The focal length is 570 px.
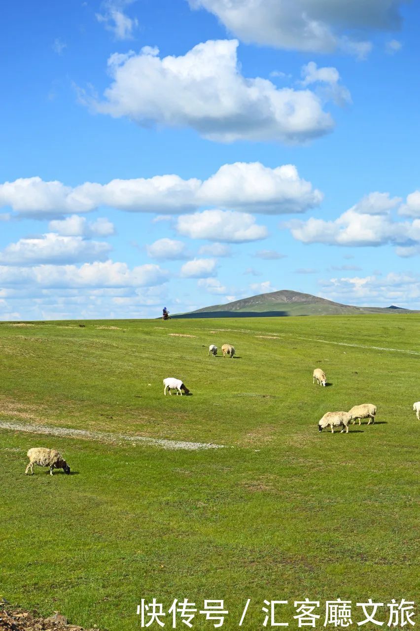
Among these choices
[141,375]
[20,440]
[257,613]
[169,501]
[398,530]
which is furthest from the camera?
[141,375]

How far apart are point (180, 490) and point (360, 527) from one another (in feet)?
30.0

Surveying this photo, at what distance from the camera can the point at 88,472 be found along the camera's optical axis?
103 ft

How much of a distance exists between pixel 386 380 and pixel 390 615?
166 ft

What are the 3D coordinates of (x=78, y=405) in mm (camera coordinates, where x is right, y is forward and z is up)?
(-11110, 48281, -7580)

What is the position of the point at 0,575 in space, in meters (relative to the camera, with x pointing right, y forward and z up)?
(-6.83, 18.70, -8.47)

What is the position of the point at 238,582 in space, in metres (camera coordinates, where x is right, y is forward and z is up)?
(0.91, 18.17, -8.48)

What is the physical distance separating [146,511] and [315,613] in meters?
10.5

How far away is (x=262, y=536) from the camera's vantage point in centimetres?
2209

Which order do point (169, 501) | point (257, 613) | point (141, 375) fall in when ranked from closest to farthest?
point (257, 613), point (169, 501), point (141, 375)

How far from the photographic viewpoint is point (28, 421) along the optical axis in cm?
4250

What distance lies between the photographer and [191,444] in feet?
124

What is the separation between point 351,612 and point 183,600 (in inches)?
193

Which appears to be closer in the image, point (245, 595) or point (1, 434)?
point (245, 595)

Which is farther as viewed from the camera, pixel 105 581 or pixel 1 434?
pixel 1 434

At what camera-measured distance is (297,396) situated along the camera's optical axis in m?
55.4

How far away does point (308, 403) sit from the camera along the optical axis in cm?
5234

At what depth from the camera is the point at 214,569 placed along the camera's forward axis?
63.1 feet

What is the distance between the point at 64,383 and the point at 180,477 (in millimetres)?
27853

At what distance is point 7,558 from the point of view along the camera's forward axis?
65.5 feet

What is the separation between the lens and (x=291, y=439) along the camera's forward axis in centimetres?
4003

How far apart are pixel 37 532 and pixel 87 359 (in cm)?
4427

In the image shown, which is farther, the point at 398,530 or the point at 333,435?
the point at 333,435
